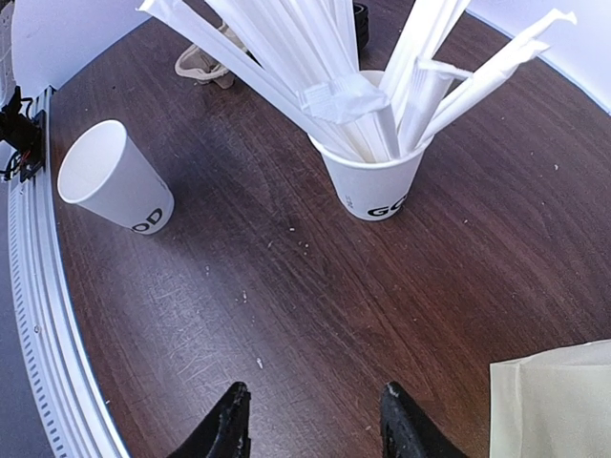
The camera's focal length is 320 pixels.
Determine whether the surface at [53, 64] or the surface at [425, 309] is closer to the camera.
The surface at [425, 309]
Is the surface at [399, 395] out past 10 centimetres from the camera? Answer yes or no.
No
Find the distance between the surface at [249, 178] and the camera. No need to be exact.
33 centimetres
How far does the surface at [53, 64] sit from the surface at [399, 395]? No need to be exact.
90 centimetres
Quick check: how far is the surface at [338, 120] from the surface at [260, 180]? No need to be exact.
24 centimetres
